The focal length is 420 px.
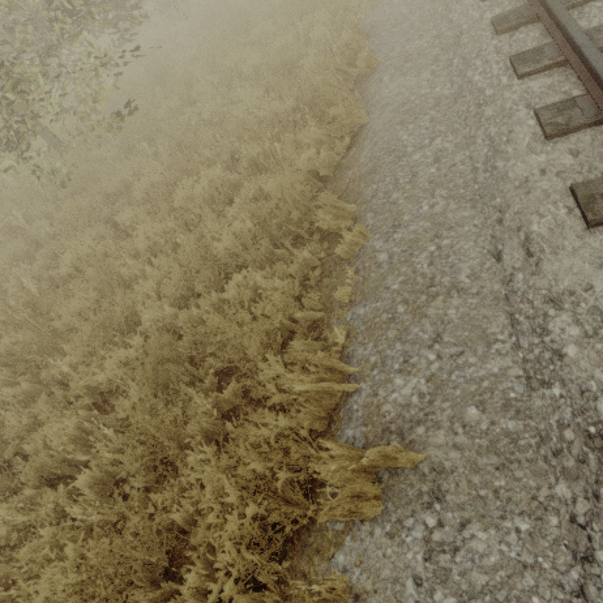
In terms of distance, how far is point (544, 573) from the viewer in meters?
1.82

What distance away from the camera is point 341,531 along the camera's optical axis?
250cm

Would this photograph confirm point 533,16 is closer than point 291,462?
No

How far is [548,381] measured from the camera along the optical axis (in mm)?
2271

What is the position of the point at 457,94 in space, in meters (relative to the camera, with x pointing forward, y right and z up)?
(4.46, 1.66, 2.18)

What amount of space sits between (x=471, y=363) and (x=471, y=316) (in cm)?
36

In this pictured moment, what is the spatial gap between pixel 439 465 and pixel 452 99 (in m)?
3.86

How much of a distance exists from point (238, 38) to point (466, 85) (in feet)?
23.2

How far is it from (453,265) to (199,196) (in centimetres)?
386

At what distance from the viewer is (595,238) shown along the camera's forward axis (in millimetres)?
2607

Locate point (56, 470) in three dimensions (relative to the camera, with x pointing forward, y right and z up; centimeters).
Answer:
(396, -229, -160)

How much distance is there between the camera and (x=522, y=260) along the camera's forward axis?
9.20ft

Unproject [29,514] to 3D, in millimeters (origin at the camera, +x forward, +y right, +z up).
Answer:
(3904, -2522, -1993)

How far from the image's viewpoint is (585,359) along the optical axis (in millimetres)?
2202

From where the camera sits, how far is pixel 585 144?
312 centimetres

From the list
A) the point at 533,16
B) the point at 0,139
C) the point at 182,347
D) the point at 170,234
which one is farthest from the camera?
the point at 0,139

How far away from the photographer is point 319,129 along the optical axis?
564 cm

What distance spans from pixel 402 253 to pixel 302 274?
4.40ft

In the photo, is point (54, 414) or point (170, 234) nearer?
point (54, 414)

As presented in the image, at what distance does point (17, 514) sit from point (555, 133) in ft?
18.5

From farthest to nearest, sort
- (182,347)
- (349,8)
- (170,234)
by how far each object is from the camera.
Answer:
(349,8)
(170,234)
(182,347)

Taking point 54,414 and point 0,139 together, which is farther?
point 0,139

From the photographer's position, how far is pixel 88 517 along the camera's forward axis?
3.39m
